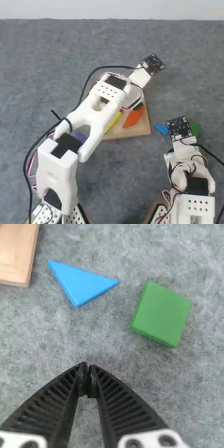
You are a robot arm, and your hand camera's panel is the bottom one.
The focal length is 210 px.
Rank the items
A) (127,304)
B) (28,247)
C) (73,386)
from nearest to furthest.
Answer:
(73,386) < (28,247) < (127,304)

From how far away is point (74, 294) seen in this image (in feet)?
0.436

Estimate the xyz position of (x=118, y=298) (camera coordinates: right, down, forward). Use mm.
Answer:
(5, -27, 149)

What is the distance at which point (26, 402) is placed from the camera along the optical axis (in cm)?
8.9

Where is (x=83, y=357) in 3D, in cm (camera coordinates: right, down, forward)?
(-1.9, 1.4, 13.8)

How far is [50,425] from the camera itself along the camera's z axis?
0.262 ft

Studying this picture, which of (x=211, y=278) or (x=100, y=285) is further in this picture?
(x=211, y=278)

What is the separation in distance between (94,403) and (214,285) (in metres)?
0.128

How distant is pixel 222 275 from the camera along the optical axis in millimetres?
171

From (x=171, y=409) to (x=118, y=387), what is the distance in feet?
0.206

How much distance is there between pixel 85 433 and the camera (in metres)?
0.132

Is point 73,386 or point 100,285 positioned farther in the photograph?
point 100,285

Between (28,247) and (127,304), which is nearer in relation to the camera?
(28,247)

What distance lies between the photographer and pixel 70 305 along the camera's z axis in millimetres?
140

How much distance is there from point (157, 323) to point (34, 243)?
3.72 inches

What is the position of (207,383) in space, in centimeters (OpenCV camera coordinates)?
(7.0, 3.5, 15.7)

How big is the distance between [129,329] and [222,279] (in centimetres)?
8.9

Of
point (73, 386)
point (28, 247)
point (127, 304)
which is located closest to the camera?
point (73, 386)

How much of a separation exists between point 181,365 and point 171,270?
71 mm

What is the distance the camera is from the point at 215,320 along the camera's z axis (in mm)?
165

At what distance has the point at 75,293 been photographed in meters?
0.133

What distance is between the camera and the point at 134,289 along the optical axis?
0.152 m

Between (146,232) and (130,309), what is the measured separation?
0.201 ft
